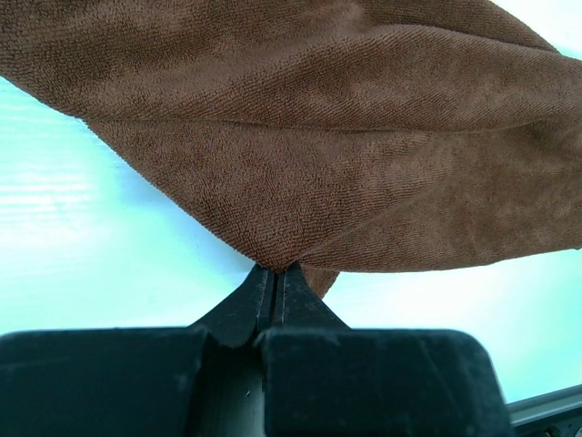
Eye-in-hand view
the brown towel located at 309,164 distance from lens ... 6.4 inches.
distance from camera to the surface at 168,279 ... 7.7 inches.
the surface at 178,228 vs the surface at 556,378 closest ... The surface at 178,228.
camera depth of the surface at 150,208 ... 6.9 inches.
viewer distance to the surface at 476,75 ... 7.2 inches.
line length the brown towel located at 309,164 to the surface at 20,274 ... 5.9 inches.
the surface at 20,274 observed depth ... 6.7 inches.
line length the surface at 150,208 to the surface at 178,228 ... 0.7 inches.
